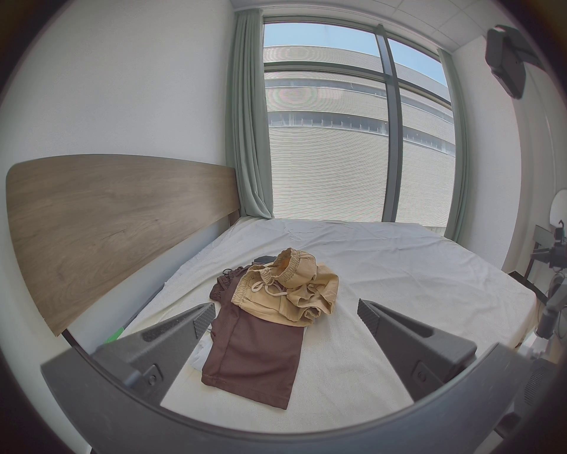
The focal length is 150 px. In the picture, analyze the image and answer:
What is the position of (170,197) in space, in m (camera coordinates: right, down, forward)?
(-0.499, -0.132, 0.578)

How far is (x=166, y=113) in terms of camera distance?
504mm

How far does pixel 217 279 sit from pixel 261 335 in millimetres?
287

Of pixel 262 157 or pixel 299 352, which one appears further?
pixel 262 157

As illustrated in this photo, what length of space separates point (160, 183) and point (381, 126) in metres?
1.975

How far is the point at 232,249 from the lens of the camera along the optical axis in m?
0.791

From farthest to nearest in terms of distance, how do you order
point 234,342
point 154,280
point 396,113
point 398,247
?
point 396,113
point 398,247
point 154,280
point 234,342

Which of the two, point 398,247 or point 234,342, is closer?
point 234,342

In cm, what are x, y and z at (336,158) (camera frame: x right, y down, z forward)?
(53.3, -69.0, 140.9)

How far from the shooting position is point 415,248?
811mm

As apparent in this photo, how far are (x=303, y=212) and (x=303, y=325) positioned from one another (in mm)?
1282

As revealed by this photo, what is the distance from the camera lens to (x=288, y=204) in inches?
60.39

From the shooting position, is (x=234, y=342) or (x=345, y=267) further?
(x=345, y=267)

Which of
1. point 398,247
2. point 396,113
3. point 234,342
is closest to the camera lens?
point 234,342

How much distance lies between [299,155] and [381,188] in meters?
0.974

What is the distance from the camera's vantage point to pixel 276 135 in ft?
4.408

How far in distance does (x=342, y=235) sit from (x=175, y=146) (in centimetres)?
115.5

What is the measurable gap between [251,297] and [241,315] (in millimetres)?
56

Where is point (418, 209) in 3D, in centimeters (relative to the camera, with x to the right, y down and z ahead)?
(156.6, -21.5, 140.8)

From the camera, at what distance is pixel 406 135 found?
3.935 feet

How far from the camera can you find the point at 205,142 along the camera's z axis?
88.8 cm

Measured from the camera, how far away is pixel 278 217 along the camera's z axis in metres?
1.563

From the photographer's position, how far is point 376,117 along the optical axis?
49.62 inches
